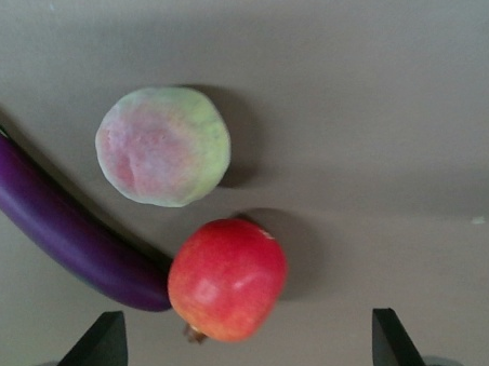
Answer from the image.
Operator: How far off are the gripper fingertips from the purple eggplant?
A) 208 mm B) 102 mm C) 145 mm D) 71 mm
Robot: A) 208 mm
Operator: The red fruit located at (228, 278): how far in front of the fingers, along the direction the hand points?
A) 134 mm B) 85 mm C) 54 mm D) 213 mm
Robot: B) 85 mm
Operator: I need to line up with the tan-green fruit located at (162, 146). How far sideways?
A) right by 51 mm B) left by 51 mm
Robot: B) left by 51 mm
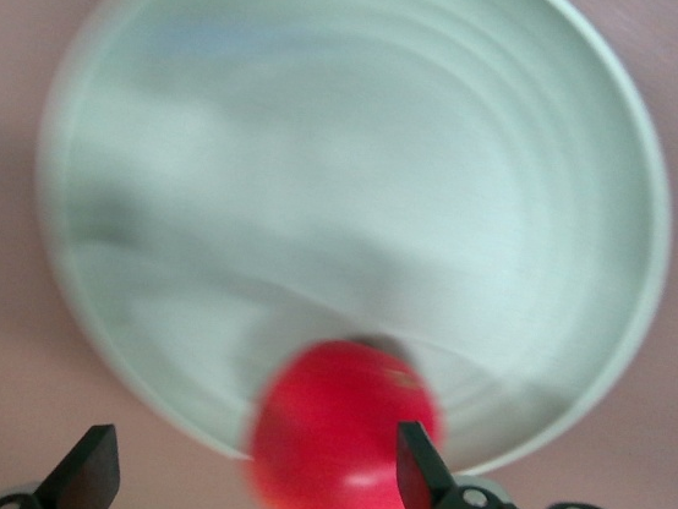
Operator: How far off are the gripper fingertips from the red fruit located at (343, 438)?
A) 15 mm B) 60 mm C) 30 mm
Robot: C) 30 mm
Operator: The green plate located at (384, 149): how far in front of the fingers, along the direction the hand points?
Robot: 18 mm
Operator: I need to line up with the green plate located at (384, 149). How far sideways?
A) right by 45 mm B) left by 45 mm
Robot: A) right by 45 mm
